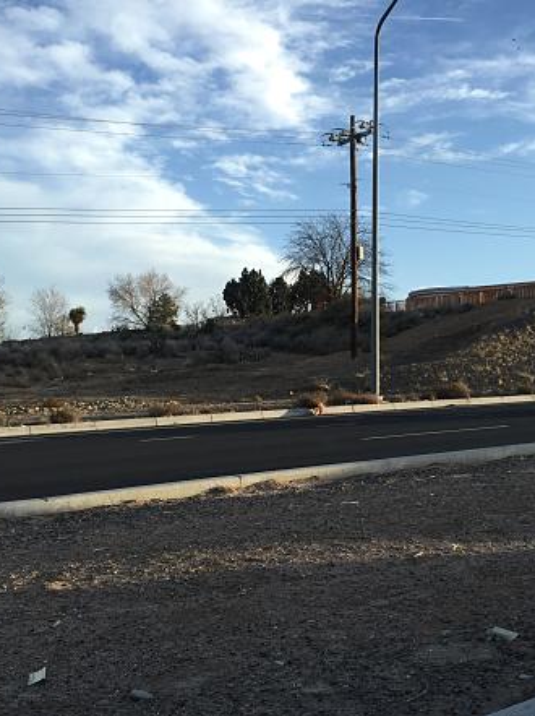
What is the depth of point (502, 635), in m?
4.172
